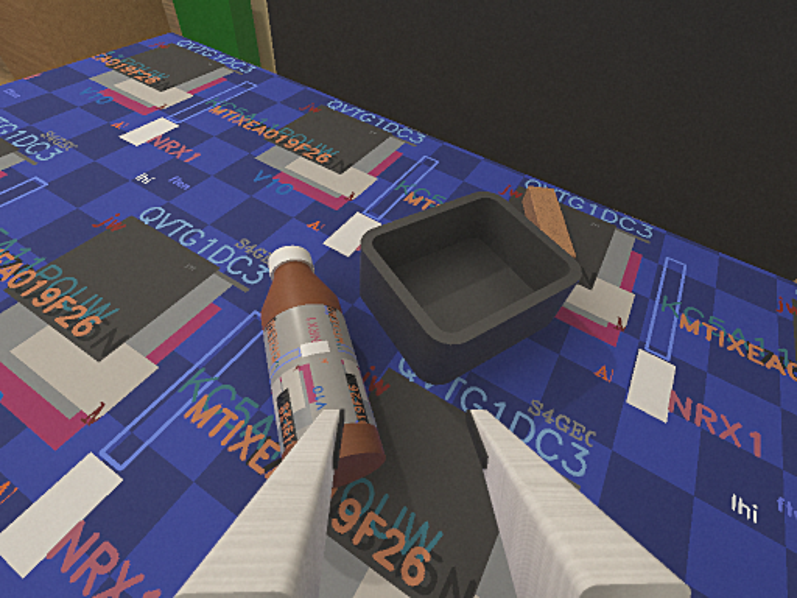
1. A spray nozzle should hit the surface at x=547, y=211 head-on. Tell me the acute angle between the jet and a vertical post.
about 0°
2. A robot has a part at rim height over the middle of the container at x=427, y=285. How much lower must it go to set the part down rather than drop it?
about 43 millimeters
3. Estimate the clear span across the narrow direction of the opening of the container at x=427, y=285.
about 90 millimeters
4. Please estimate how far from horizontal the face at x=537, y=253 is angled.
about 90°
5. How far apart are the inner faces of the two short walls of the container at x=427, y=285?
about 111 millimeters
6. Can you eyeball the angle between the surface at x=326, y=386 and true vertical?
about 83°
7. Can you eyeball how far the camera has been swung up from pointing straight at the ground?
about 39°
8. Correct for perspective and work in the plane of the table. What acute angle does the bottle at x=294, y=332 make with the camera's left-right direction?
about 72°
